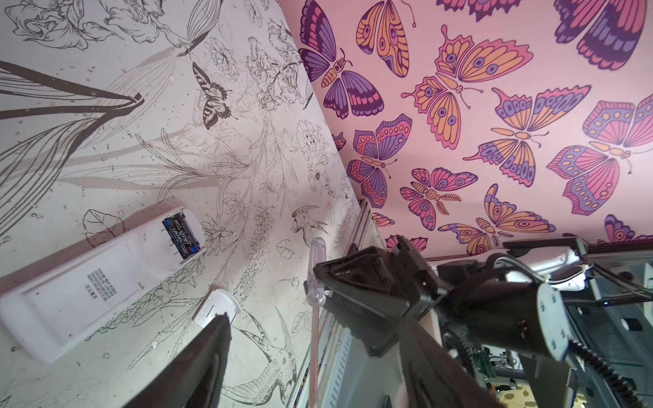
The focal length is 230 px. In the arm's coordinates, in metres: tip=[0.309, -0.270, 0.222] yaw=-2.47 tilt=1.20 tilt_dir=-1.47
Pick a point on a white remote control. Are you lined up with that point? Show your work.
White remote control: pixel (88, 286)
Spot straight below the gripper: (116, 323)
Error right in the picture: about -0.031 m
Error up in the picture: about 0.026 m
Picture right, in the arm's axes = (cos(yaw), sin(yaw)) = (cos(-2.47), sin(-2.47)) = (-0.783, -0.622)
Picture up, in the arm's axes = (-sin(yaw), cos(yaw)) = (0.622, -0.783)
Move = error right * picture right + error up * picture up = -0.031 * (-0.783, -0.622) + 0.026 * (0.622, -0.783) = (0.040, -0.001) m
Target = tip + move = (0.309, -0.270) + (0.040, -0.001) = (0.349, -0.271) m
Length of the move = sqrt(0.040^2 + (-0.001)^2) = 0.040 m
Lined up (within 0.02 m)? 0.040 >= 0.02, so no
